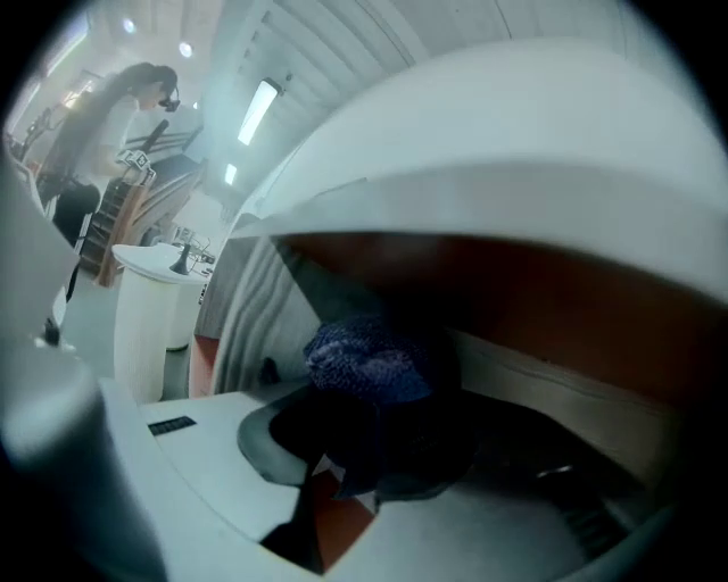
farther from camera (the point at x=356, y=164 vs the dark blue cloth seen at x=366, y=356)	point at x=356, y=164
the point at x=290, y=244 depth estimate (millimeters)	72
the point at x=320, y=354 to the dark blue cloth seen at x=366, y=356 dist (millimeters)	24
